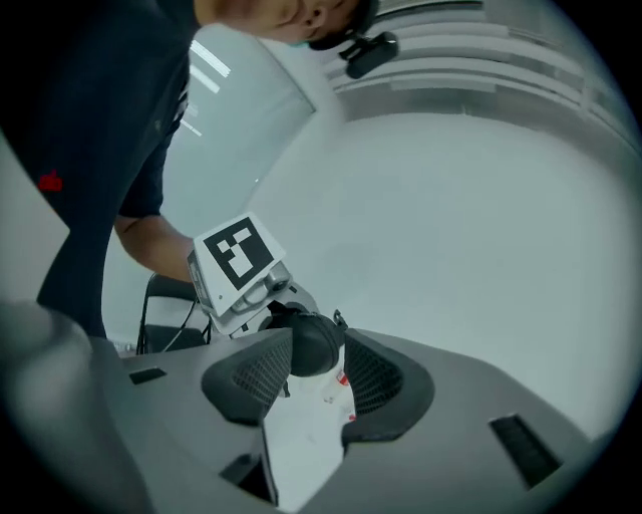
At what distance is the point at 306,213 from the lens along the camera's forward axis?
3.188 feet

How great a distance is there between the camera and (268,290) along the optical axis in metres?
0.164

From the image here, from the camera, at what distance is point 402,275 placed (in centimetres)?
55.7

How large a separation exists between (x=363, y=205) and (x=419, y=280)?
465 mm

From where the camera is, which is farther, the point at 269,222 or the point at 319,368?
the point at 269,222

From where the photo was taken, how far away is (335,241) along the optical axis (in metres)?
0.780

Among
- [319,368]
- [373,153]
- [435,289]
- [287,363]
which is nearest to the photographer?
[287,363]

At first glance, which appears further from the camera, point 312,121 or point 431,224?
point 312,121

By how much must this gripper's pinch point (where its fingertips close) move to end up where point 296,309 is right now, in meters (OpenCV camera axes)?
(-0.022, 0.021, 0.087)

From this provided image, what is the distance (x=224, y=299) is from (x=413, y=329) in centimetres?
60.8

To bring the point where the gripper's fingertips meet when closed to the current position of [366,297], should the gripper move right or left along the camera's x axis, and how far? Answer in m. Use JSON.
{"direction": "right", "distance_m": 0.209}

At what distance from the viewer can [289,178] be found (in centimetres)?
115.8

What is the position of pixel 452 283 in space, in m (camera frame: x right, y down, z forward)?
(0.497, 0.110, 0.445)

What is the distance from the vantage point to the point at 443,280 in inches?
18.36

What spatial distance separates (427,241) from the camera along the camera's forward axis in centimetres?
54.2

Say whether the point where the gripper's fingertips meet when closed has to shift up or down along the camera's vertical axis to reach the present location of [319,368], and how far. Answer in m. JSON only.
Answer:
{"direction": "down", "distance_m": 0.092}

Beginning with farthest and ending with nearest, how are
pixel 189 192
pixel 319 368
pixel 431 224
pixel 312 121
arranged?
1. pixel 312 121
2. pixel 189 192
3. pixel 431 224
4. pixel 319 368

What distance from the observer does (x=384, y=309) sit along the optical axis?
55.1 cm

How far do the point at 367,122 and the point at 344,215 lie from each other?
3.190ft

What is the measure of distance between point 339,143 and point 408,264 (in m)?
1.121

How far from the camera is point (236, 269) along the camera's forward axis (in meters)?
0.129

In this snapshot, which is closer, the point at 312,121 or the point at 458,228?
the point at 458,228

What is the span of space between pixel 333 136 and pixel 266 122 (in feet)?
2.044

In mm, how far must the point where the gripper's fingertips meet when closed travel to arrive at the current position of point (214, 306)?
80

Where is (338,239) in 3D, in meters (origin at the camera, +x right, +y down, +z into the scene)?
(0.104, -0.076, 0.774)

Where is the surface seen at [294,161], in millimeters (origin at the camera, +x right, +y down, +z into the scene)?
(-199, -767, 1126)

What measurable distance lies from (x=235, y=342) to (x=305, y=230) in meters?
0.868
